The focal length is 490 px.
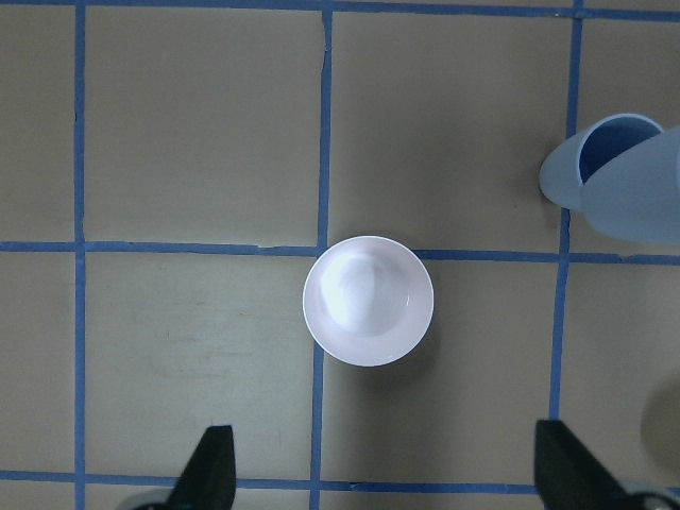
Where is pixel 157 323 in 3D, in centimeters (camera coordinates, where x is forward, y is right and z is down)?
(49.4, -18.5, 6.7)

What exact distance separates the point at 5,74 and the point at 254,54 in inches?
9.64

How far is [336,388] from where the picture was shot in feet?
1.634

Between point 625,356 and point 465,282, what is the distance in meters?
0.179

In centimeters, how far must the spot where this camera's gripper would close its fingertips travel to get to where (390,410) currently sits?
35.5

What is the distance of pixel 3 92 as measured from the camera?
0.481 m

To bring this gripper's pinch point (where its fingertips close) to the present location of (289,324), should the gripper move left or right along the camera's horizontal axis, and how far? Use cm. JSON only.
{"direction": "left", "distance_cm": 6.6}

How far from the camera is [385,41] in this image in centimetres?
47.8

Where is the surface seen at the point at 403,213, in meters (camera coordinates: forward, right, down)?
(0.488, 0.060, -0.044)

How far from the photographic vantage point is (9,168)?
1.592 ft

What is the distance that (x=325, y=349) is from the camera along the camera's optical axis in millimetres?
453

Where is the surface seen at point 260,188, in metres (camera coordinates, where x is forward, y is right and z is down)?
(0.487, -0.081, -0.068)

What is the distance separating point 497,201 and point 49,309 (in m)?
0.460

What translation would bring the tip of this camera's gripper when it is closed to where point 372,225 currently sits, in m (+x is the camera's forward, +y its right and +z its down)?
(0.329, 0.017, -0.088)

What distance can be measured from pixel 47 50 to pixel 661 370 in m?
0.688

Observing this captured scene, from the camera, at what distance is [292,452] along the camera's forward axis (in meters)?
0.502

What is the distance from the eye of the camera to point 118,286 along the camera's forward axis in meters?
0.492

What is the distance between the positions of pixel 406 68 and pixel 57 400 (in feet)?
1.579

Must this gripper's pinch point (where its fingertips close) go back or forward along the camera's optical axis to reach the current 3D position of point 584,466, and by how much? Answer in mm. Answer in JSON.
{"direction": "back", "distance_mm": 42}

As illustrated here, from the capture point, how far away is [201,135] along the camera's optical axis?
19.05 inches

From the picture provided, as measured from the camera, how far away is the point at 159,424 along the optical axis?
0.500 metres

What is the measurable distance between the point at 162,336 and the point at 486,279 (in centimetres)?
32.9
